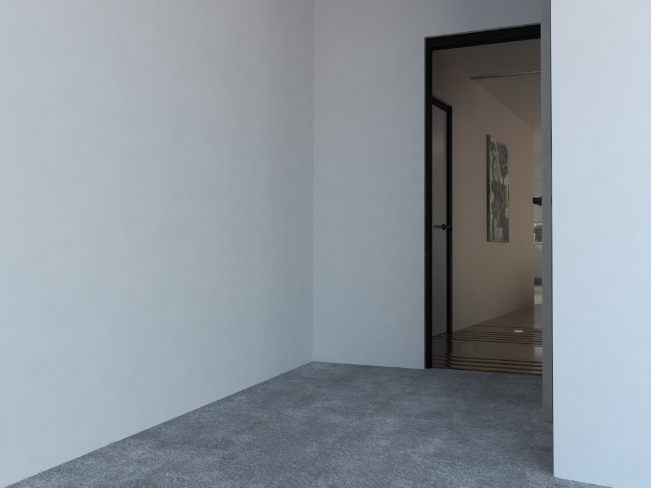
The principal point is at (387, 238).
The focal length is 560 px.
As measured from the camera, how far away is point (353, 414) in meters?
2.50

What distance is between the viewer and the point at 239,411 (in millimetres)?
2545

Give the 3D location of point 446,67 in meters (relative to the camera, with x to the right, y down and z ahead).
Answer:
(0.54, -1.55, 5.08)

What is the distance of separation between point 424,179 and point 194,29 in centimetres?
158

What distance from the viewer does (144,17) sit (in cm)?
229

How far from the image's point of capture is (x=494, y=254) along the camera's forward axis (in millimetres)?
6293

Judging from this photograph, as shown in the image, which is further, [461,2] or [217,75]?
[461,2]

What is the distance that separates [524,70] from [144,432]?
182 inches

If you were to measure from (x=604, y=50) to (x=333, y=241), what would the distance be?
7.49ft

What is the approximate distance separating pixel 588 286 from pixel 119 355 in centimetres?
174

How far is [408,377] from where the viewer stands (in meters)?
3.26

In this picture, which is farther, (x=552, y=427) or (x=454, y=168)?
(x=454, y=168)

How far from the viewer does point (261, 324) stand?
3124 mm

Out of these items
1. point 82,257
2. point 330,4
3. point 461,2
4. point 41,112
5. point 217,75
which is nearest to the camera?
point 41,112

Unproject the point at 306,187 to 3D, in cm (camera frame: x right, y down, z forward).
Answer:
(-53, -34, 365)

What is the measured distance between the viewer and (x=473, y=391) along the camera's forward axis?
2935 millimetres

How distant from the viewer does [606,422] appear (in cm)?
174

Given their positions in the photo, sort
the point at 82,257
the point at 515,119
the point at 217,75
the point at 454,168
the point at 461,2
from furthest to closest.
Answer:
1. the point at 515,119
2. the point at 454,168
3. the point at 461,2
4. the point at 217,75
5. the point at 82,257

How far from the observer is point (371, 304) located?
3607mm

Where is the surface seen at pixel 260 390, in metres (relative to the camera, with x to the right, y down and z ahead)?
(-0.67, 0.80, 2.93)

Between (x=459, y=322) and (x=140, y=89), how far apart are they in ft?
12.3

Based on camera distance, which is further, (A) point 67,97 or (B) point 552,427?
(B) point 552,427

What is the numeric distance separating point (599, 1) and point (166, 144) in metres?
1.78
